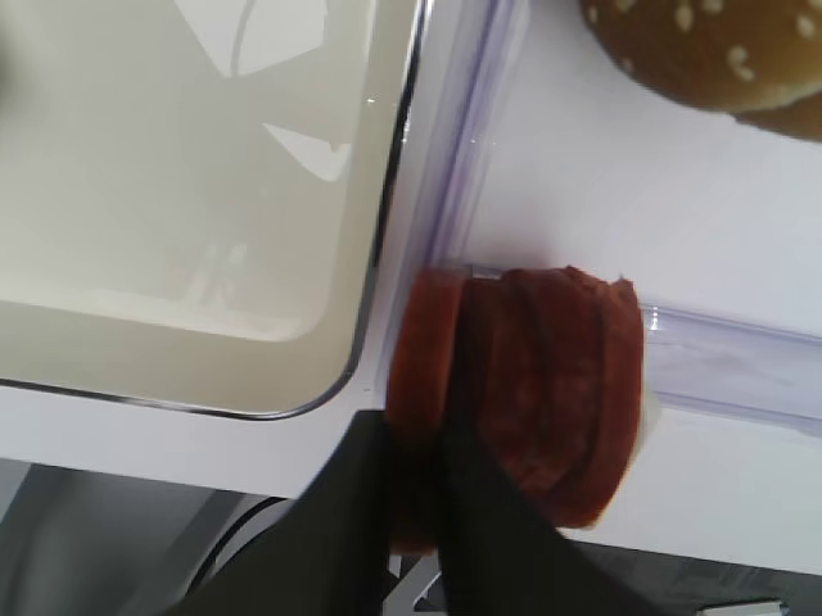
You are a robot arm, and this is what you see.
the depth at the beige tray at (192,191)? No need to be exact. Approximately 17 cm.
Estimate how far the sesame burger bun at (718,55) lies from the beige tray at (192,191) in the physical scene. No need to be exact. Just about 13 cm.
